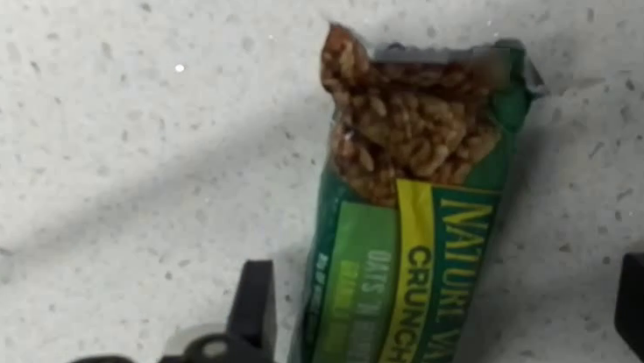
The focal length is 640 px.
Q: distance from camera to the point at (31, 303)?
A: 17.6 centimetres
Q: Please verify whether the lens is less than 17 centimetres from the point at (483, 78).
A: yes
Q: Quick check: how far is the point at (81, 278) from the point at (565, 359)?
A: 13.6 centimetres
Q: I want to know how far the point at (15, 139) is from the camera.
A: 16.2 centimetres
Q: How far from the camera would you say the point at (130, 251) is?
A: 17.0 centimetres
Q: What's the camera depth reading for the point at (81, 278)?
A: 17.3 centimetres
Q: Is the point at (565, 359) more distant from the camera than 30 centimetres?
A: no
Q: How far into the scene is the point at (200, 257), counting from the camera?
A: 17.0 centimetres
